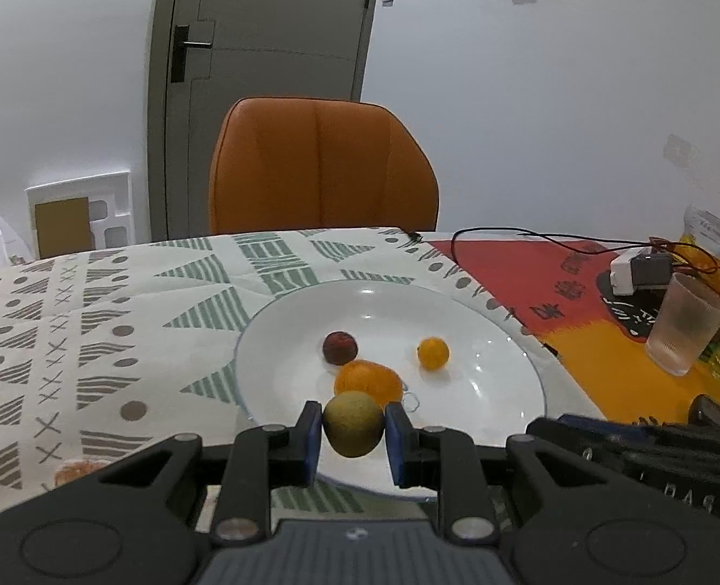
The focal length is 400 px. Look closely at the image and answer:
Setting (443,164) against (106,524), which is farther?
(443,164)

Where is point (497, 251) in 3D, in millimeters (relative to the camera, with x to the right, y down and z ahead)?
(210, -64, 588)

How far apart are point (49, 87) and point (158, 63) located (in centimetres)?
45.4

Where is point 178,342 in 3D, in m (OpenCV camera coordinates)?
(-0.143, 0.038, 0.294)

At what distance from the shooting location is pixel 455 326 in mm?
327

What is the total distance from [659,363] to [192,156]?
163.1 centimetres

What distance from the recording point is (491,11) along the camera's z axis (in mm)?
923

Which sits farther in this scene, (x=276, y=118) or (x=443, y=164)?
(x=443, y=164)

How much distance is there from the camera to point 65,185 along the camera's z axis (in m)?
1.23

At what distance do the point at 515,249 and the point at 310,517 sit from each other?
53.8 cm

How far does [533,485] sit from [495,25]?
1.24 m

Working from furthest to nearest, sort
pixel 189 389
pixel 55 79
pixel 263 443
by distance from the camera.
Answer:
pixel 55 79, pixel 189 389, pixel 263 443

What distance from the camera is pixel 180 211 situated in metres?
1.55

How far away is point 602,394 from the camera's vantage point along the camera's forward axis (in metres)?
0.32

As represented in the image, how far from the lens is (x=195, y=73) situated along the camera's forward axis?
51.29 inches

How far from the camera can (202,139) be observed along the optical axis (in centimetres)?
145.4

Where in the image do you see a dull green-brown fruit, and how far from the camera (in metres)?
[352,424], 0.130 metres

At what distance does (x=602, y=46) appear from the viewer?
66.7cm
